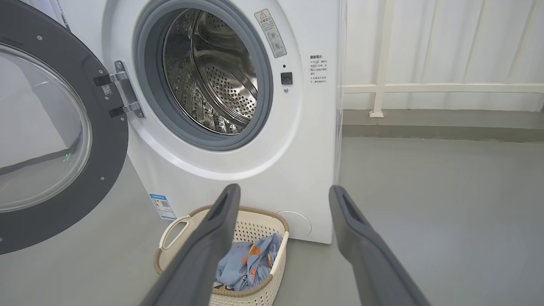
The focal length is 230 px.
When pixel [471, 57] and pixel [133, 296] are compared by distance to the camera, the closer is pixel [133, 296].
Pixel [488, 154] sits 88.5 centimeters from the camera.
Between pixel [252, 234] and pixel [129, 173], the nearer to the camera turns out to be pixel [252, 234].
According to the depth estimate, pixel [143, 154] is 62.8 centimeters from the camera.
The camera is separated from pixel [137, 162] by 65.0 centimeters.
